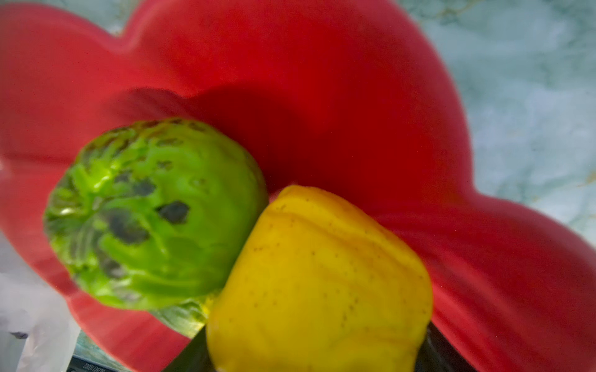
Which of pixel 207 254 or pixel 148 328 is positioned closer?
pixel 207 254

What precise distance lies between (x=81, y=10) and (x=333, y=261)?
0.141 m

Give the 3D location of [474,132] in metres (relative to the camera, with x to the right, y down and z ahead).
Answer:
(0.064, -0.018, 0.084)

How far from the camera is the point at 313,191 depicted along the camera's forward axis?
7.2 centimetres

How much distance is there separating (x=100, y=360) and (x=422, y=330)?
0.531 metres

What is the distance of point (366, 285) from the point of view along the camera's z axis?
6.2 centimetres

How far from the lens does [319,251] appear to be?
6.2 centimetres

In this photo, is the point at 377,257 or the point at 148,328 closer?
the point at 377,257

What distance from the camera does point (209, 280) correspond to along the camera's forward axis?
6.3 cm

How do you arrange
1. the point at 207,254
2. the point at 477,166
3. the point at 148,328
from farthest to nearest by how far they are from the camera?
the point at 148,328, the point at 477,166, the point at 207,254

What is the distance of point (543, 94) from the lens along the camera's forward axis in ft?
0.245

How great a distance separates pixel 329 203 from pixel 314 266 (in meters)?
0.020

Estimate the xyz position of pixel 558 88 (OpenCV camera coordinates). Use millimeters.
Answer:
(86, -31, 73)

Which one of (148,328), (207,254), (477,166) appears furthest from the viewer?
(148,328)

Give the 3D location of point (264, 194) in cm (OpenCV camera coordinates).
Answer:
(-1.9, 0.5, 7.8)

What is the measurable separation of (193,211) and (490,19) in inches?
4.37

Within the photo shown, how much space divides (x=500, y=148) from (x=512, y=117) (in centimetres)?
1.2

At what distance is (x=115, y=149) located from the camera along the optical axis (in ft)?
0.208

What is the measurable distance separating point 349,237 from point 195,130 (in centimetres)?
6.0

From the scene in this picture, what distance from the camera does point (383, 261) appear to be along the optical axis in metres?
0.067

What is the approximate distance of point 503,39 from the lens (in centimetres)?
7.1

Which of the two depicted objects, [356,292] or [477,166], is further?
[477,166]

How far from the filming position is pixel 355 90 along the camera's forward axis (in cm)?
7.3
